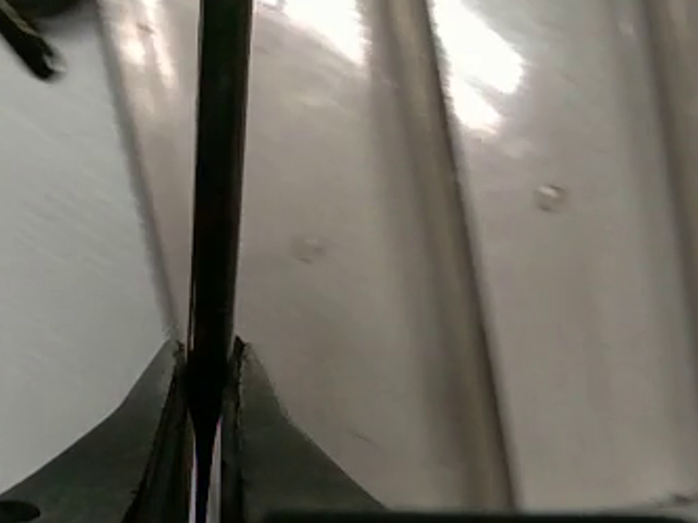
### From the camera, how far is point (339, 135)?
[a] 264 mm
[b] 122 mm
[a]

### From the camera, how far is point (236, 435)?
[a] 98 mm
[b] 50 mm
[a]

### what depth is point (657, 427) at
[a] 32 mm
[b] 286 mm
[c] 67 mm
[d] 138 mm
[b]

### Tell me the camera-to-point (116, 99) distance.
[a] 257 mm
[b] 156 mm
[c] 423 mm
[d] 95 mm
[a]

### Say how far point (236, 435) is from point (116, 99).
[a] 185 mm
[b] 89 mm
[a]

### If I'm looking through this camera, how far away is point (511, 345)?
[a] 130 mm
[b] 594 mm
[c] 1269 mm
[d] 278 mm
[d]

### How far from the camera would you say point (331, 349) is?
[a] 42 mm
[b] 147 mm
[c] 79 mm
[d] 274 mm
[d]

